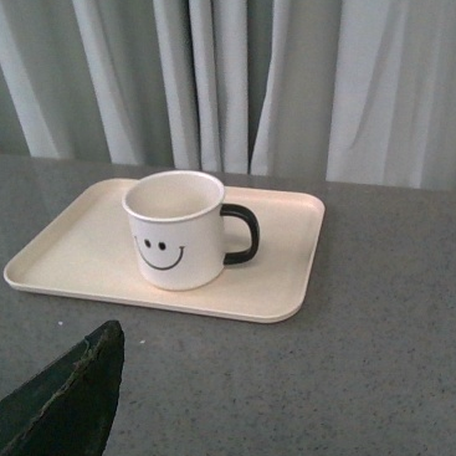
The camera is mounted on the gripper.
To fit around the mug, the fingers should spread 11.1 centimetres.
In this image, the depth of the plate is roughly 53.8 centimetres.
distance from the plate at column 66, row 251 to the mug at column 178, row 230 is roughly 18.2 centimetres
